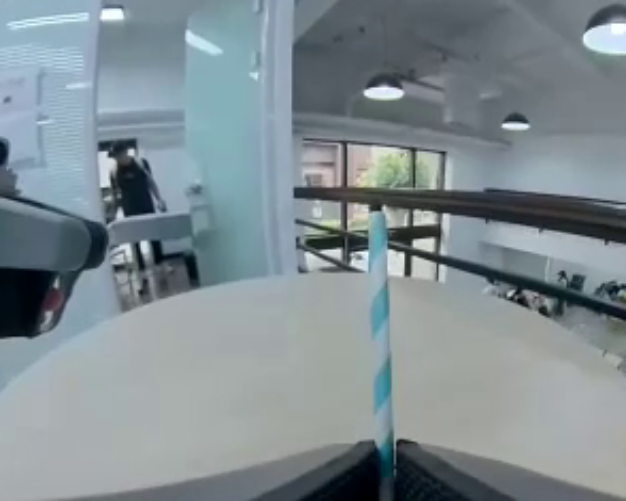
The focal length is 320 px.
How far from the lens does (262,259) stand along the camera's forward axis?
2056mm

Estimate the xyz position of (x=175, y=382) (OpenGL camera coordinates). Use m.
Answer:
(-0.207, -0.187, -0.447)

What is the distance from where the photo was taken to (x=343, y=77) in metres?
4.610

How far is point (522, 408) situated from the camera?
12.07 inches

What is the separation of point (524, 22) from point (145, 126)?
5.081 m

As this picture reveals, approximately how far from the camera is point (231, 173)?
2.135m

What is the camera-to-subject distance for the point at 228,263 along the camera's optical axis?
2415 mm

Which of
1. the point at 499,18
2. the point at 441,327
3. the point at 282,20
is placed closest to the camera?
the point at 441,327

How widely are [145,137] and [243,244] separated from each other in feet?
9.494

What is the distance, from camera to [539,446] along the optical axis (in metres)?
0.243

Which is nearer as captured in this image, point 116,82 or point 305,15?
point 305,15

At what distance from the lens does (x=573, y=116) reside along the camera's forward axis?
4467 mm

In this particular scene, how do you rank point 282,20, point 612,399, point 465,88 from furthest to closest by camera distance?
point 465,88 → point 282,20 → point 612,399

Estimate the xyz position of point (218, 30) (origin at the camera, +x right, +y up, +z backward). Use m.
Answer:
(-0.676, 1.438, -1.961)

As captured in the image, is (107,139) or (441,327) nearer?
(441,327)

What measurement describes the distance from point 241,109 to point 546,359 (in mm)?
2011

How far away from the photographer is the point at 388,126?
16.823 ft

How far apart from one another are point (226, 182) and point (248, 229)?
0.367 m

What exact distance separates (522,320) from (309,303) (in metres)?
0.463

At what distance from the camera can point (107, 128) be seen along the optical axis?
3772mm

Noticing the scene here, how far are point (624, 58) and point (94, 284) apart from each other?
22.185 ft

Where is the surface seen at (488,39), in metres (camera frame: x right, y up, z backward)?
(2.389, 3.190, -3.817)

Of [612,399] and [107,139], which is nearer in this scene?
[612,399]
